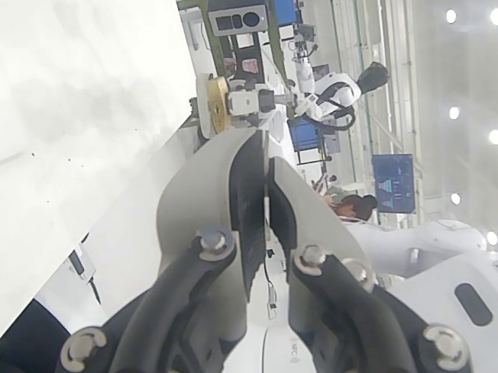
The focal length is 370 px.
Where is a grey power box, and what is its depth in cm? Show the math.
Location: (236, 14)
Edge pixels: (209, 15), (267, 9)
Apparent size = √((267 - 209)² + (15 - 9)²) = 58 px
Real size ≈ 6.1 cm
Depth = focal length · real size / apparent size = 370 · 6.1 / 58 = 38.9 cm
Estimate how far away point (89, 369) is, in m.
0.069
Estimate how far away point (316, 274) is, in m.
0.088
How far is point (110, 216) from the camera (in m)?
1.477
